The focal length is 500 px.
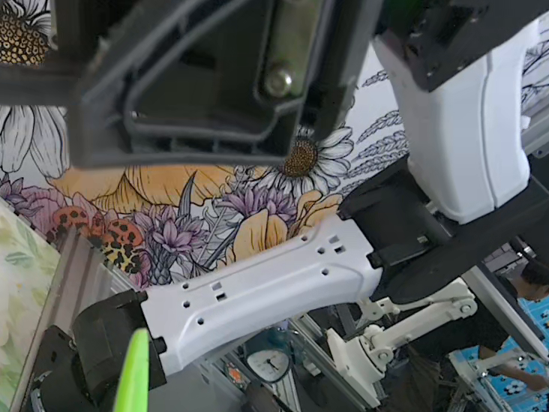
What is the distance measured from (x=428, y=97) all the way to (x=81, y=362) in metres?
0.325

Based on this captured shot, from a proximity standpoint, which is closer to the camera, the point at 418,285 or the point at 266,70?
the point at 266,70

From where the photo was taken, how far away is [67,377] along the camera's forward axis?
421mm

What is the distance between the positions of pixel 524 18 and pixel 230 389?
27.04 inches

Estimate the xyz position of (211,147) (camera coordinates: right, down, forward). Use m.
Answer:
(-0.017, -0.014, 0.136)

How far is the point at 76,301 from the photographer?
23.91 inches

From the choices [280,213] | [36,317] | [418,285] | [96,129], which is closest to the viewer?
[96,129]

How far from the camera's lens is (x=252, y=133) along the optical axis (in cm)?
14.6

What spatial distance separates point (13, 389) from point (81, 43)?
15.49 inches

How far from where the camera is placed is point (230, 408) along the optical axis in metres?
0.791

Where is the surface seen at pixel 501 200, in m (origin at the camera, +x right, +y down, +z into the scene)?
(0.150, 0.001, 0.441)

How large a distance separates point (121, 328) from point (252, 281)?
0.118 metres

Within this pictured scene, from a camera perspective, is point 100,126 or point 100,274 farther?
point 100,274

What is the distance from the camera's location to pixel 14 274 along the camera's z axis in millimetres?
535

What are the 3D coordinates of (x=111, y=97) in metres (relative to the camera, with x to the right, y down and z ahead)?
(-0.033, -0.021, 0.101)

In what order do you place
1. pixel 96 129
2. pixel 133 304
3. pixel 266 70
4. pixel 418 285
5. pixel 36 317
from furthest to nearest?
pixel 36 317 > pixel 418 285 > pixel 133 304 > pixel 266 70 > pixel 96 129

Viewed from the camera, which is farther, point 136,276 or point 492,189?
point 136,276

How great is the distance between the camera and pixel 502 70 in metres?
0.340

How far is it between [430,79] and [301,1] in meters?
0.158

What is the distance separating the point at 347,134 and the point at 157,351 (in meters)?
0.430

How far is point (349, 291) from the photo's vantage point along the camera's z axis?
1.517 ft

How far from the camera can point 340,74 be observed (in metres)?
0.163

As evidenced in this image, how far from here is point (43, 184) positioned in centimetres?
68.3
